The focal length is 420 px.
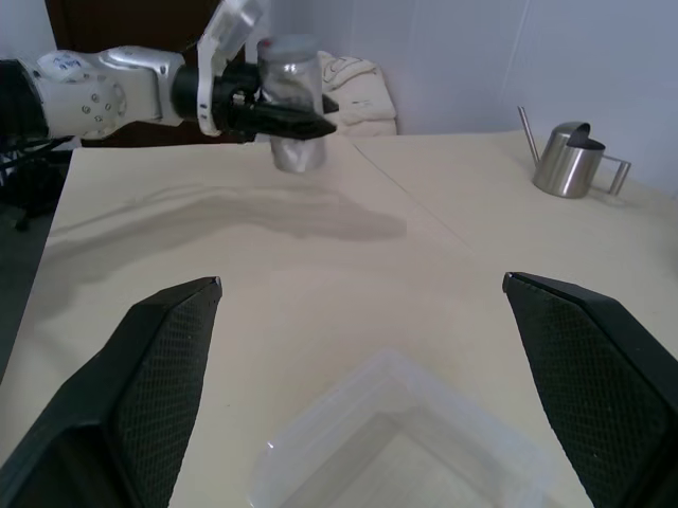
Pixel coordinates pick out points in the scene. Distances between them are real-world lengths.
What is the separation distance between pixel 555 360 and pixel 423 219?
0.42 m

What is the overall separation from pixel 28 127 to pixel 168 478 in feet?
1.09

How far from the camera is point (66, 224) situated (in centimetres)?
41.3

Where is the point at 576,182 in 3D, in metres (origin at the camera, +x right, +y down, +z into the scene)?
(0.350, -0.097, 0.594)

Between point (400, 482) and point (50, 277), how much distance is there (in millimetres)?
313

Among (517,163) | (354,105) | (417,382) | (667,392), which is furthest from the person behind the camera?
(354,105)

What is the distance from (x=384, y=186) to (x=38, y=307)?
404 mm

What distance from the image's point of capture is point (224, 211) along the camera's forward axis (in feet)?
1.49

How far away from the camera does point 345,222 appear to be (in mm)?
462

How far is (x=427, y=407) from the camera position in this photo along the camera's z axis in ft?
0.84

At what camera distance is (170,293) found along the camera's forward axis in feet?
0.27

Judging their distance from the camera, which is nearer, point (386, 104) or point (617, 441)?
point (617, 441)

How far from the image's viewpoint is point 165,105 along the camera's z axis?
1.219 ft

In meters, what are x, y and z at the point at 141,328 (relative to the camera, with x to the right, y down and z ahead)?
(-0.032, 0.013, 0.069)

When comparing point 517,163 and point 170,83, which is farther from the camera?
point 517,163

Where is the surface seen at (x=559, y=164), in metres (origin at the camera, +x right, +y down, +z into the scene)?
(0.325, -0.122, 0.594)

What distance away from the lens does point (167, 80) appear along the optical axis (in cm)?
36.0

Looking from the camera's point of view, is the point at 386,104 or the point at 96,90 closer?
the point at 96,90

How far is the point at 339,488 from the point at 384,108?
1.10m

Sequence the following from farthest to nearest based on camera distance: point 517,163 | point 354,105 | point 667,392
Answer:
point 354,105
point 517,163
point 667,392

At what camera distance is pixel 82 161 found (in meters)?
0.54

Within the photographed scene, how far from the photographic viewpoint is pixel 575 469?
0.245 ft

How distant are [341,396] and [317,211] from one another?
256 millimetres
